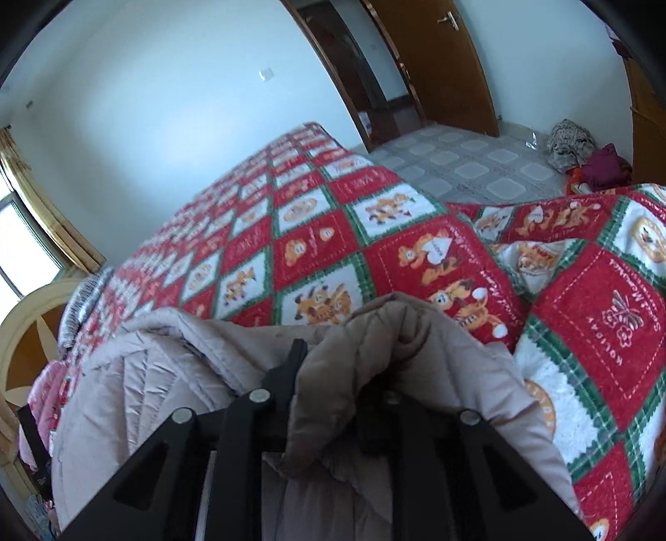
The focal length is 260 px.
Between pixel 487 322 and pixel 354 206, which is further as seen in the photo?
pixel 354 206

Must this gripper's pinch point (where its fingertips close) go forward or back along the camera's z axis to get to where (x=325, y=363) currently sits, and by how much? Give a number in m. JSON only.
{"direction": "back", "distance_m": 0.043}

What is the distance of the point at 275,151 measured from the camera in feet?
2.444

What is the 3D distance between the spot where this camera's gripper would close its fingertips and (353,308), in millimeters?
64

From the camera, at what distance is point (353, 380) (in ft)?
0.276

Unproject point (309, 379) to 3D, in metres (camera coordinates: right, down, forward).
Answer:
(-0.006, 0.033, 0.083)

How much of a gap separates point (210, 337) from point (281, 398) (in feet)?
0.222

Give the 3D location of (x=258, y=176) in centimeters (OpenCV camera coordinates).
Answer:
(-17.4, -27.4, 59.6)

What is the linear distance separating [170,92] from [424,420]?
2.273 metres

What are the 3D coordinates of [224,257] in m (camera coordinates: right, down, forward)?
(-0.153, -0.038, 0.356)

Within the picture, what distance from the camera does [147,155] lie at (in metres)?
1.484

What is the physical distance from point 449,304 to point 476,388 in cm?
7.4

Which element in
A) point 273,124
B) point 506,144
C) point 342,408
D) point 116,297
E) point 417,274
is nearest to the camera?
point 342,408

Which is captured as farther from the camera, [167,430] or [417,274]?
[417,274]

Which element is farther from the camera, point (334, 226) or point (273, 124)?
point (273, 124)

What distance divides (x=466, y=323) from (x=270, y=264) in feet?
0.698

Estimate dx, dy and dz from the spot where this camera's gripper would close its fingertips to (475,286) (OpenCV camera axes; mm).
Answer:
(97, -35, 18)

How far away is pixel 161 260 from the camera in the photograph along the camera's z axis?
1.903 ft

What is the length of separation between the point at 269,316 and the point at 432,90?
2.374 m

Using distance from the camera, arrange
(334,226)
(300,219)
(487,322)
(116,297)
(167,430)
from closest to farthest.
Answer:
1. (167,430)
2. (487,322)
3. (334,226)
4. (300,219)
5. (116,297)

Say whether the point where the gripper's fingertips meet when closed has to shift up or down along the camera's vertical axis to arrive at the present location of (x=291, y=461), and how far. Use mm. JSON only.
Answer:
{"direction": "down", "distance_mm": 26}

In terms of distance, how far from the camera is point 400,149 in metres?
1.727

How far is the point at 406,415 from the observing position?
6.8 cm

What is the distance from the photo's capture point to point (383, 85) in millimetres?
2697

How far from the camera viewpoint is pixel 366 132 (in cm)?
192.1

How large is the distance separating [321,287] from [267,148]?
2.949ft

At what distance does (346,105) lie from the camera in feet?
5.453
